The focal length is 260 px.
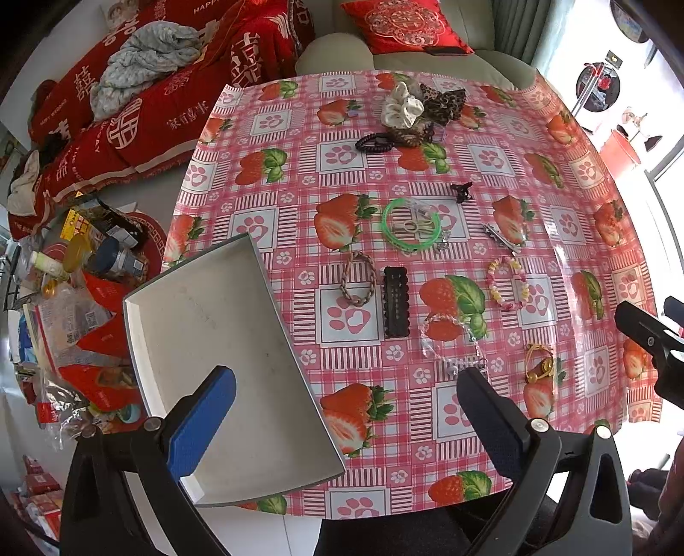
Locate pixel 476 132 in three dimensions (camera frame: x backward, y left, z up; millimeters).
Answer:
(-377, -243, 294)

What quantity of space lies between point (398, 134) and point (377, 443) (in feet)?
1.400

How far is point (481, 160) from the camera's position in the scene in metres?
0.357

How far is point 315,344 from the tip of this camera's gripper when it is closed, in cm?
17.0

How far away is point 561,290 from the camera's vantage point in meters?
0.290

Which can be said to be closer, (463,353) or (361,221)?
(463,353)

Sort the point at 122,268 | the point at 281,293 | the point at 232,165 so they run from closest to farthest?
the point at 281,293, the point at 232,165, the point at 122,268

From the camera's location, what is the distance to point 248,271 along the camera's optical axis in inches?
12.56

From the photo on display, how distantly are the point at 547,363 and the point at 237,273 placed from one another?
422 mm

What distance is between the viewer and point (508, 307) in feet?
0.956

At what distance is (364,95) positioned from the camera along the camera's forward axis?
41.6 centimetres

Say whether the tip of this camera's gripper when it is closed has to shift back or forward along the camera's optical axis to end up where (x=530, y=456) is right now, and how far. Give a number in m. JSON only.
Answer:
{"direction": "back", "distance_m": 0.078}

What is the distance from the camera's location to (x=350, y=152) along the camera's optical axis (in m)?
0.369

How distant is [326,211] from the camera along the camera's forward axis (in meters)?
0.342

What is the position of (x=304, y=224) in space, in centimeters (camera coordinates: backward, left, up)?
(-33.9, 5.4, 8.9)

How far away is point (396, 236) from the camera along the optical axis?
1.069ft

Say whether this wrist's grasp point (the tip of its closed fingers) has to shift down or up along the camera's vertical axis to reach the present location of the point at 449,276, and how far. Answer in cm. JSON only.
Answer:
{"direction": "up", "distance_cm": 5.4}

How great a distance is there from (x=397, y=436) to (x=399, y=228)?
0.824ft

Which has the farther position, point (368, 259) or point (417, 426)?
point (368, 259)

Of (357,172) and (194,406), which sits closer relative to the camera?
(194,406)

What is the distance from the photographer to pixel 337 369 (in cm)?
28.7

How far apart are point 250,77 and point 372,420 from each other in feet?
3.620

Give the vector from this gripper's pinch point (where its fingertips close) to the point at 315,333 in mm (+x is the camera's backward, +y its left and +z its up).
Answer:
(-168, 33, -12)

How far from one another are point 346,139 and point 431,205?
179 millimetres

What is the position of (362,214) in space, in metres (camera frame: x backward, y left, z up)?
(-0.336, -0.023, 0.102)

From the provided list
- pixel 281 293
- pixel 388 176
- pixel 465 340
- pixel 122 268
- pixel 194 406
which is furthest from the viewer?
pixel 122 268

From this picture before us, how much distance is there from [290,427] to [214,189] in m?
0.370
